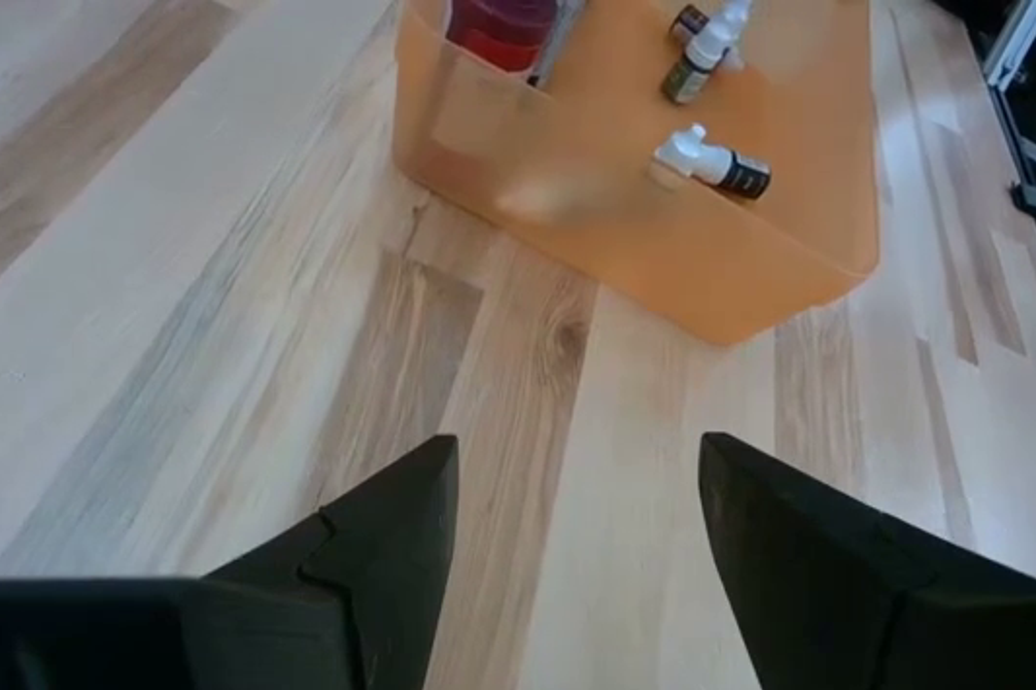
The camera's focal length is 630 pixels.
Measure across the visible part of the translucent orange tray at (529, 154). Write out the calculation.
Actual span ≈ 18.7 cm
Edge pixels: (405, 172), (873, 172)
Apparent span = 873 - 405 = 468 px
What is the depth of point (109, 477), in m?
0.161
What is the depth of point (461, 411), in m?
0.209
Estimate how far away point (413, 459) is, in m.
0.095
